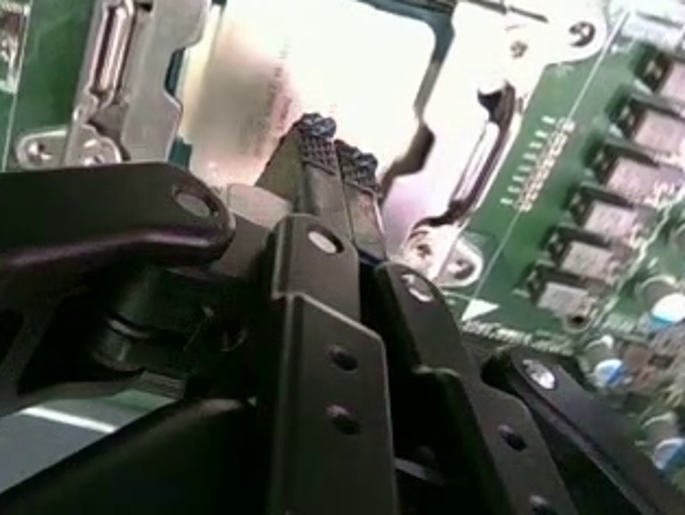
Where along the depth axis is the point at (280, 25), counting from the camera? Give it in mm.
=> 155 mm
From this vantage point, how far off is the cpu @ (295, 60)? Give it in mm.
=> 158 mm
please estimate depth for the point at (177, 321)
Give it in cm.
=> 11.0 cm
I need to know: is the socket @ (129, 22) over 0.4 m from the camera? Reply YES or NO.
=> NO
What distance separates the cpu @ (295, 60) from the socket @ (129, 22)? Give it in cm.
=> 3.1 cm
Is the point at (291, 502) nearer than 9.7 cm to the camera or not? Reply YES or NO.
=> YES
